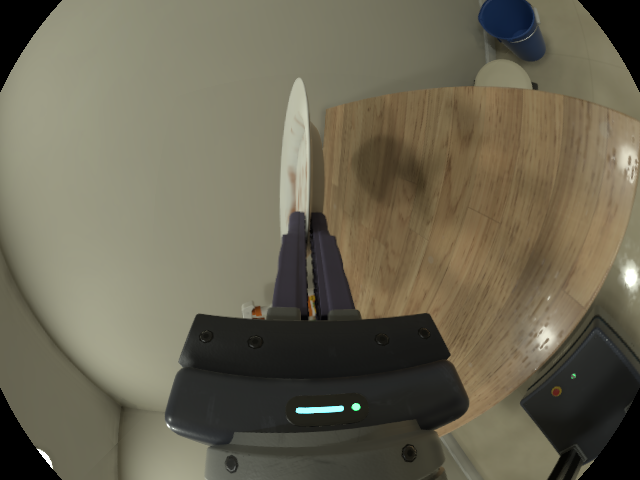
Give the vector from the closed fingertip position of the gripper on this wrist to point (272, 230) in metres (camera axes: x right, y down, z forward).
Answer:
(-0.132, -0.014, 0.458)

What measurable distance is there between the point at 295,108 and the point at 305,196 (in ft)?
0.340

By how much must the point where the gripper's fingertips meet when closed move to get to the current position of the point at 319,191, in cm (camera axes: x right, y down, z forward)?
(1.0, -2.4, 0.1)

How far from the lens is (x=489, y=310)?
0.160 meters

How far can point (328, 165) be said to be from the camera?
1.751ft

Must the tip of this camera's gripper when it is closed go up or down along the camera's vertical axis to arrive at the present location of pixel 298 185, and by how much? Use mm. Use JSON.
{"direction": "up", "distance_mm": 59}

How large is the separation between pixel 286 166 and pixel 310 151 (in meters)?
0.203

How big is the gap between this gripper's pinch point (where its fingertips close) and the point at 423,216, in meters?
0.166

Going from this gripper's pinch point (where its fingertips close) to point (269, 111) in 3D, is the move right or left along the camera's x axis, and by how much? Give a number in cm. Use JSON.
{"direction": "left", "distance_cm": 12.0}

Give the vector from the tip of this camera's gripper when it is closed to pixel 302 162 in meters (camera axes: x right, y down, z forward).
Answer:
(-0.011, -0.080, 0.080)

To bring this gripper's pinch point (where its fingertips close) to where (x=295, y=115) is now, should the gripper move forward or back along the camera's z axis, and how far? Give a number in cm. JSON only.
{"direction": "forward", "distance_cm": 4.8}

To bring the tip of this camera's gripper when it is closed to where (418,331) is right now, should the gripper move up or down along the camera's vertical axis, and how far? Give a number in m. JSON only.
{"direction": "down", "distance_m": 0.044}

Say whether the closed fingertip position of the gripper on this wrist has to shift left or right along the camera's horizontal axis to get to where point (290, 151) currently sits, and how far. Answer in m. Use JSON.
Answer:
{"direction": "left", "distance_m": 0.032}

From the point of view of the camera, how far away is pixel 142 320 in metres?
0.596

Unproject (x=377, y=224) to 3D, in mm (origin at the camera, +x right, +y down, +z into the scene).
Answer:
(99, -27, 355)

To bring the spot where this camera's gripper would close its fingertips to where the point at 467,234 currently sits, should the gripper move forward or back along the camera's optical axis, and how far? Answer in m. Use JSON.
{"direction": "forward", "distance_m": 0.020}

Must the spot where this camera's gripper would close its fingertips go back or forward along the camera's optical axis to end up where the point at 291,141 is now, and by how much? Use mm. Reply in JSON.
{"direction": "forward", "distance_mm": 104}

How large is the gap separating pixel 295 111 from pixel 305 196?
101mm

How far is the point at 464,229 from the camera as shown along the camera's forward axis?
191 millimetres

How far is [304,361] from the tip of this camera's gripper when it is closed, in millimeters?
127
